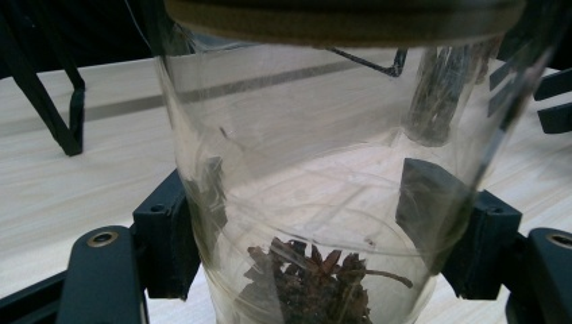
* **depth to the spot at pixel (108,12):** 73 inches
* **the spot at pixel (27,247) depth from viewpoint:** 7 inches
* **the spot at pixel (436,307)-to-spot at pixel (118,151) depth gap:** 5 inches
